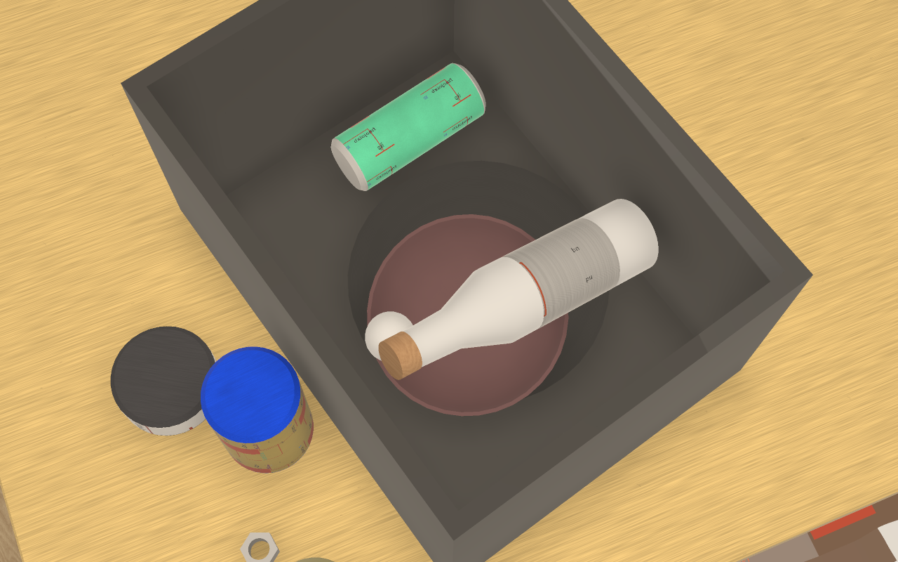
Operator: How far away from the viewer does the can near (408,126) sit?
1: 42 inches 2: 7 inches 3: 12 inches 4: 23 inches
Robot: 1: 42 inches
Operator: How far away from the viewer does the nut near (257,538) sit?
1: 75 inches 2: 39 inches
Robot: 2: 39 inches
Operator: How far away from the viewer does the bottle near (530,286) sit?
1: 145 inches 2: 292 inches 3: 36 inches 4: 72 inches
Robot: 3: 36 inches
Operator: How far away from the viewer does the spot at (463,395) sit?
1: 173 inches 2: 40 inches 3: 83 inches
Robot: 2: 40 inches
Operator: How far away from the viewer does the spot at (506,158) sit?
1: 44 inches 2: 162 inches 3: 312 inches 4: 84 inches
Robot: 1: 44 inches
